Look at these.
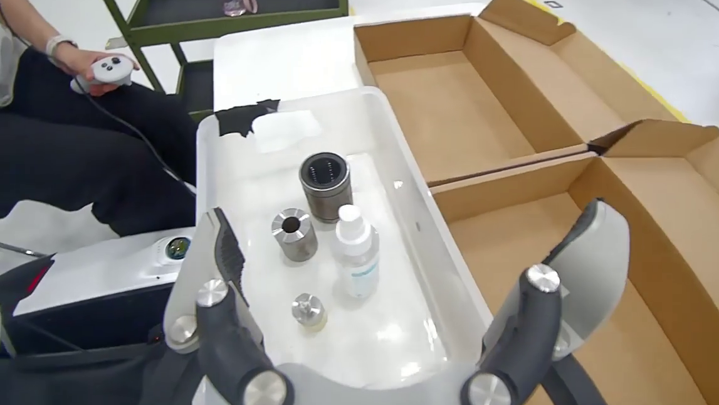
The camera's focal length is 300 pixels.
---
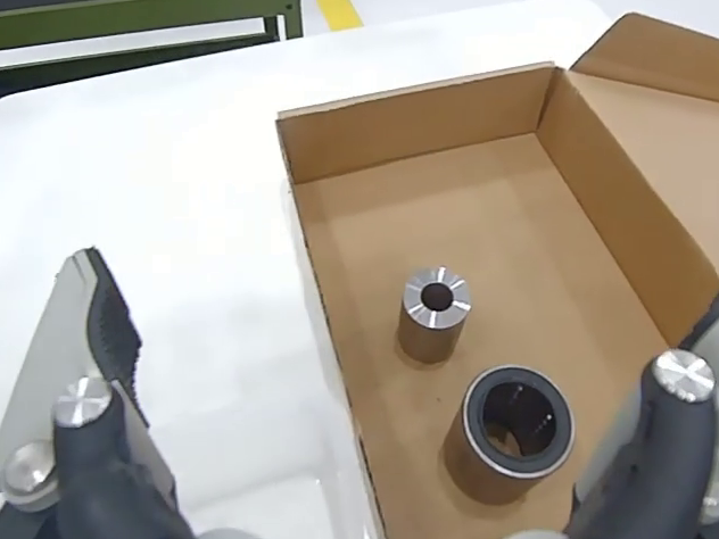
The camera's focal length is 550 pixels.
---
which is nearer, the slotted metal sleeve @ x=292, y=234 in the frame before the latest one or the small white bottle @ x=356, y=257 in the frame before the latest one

The small white bottle

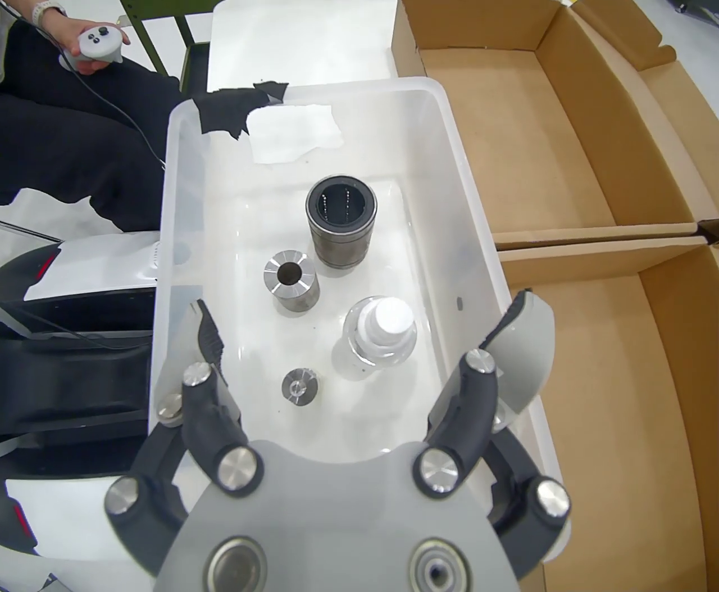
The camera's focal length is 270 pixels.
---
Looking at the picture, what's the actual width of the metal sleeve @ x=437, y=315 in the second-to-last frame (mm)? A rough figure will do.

35 mm

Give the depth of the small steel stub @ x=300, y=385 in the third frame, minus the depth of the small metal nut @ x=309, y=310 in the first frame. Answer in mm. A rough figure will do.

-86 mm

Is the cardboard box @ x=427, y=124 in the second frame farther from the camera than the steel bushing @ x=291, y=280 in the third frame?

Yep

